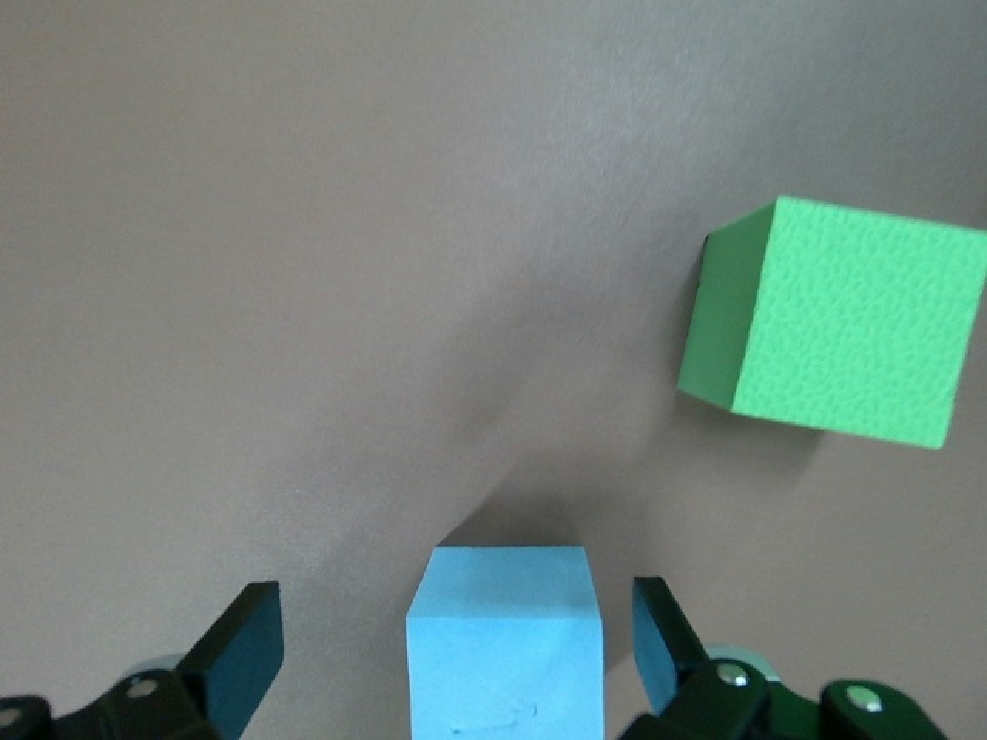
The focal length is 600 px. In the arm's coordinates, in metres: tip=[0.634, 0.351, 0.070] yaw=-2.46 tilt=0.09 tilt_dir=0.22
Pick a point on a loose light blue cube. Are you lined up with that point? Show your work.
Loose light blue cube: at (500, 642)
Where the gripper would land: (482, 511)
Error right in the image ≈ 0.010 m
Error up in the image ≈ -0.021 m
Image right, in the arm's axes = (cos(yaw), sin(yaw)) = (cos(-2.46), sin(-2.46)) = (-0.777, -0.630)
Image up, in the arm's axes = (-sin(yaw), cos(yaw)) = (0.630, -0.777)
Move = error right · image right + error up · image up = 0.010 · (-0.777, -0.630) + (-0.021) · (0.630, -0.777) = (-0.021, 0.010) m
New position = tip + move = (0.634, 0.351) + (-0.021, 0.010) = (0.613, 0.361) m
Distance to move = √((-0.021)² + 0.010²) = 0.023 m
Lined up (within 0.02 m)? 0.023 ≥ 0.02, so no
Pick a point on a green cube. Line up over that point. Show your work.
Green cube: at (833, 318)
Where the gripper would land: (482, 511)
Error right in the image ≈ 0.103 m
Error up in the image ≈ 0.073 m
Image right, in the arm's axes = (cos(yaw), sin(yaw)) = (cos(-2.46), sin(-2.46)) = (-0.777, -0.630)
Image up, in the arm's axes = (-sin(yaw), cos(yaw)) = (0.630, -0.777)
Move = error right · image right + error up · image up = 0.103 · (-0.777, -0.630) + 0.073 · (0.630, -0.777) = (-0.034, -0.122) m
New position = tip + move = (0.634, 0.351) + (-0.034, -0.122) = (0.600, 0.229) m
Distance to move = √((-0.034)² + (-0.122)²) = 0.127 m
Lined up before moving (within 0.02 m)? 0.127 ≥ 0.02, so no
